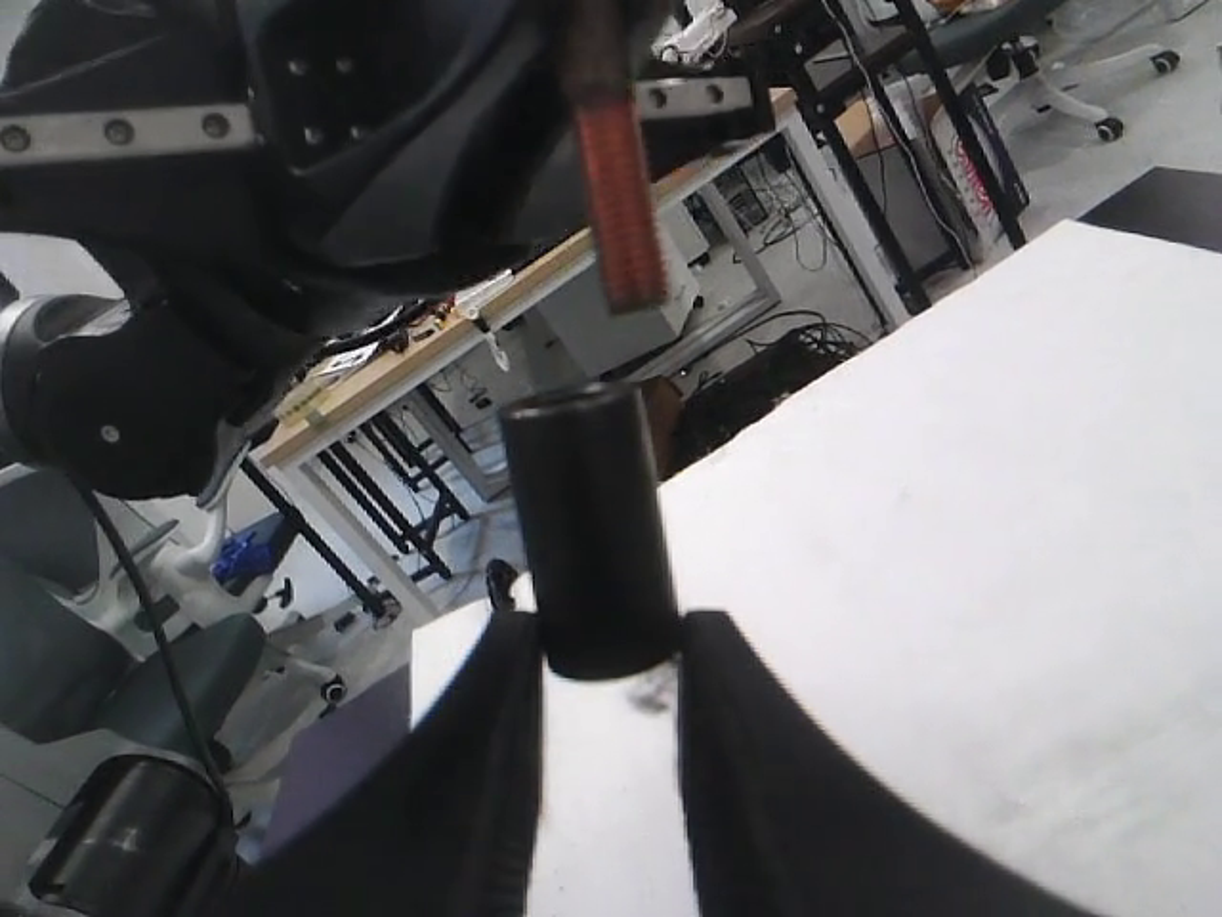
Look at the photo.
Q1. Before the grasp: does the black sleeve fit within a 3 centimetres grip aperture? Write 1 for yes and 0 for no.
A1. 1

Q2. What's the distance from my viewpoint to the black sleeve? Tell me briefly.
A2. It's 11.1 centimetres away.

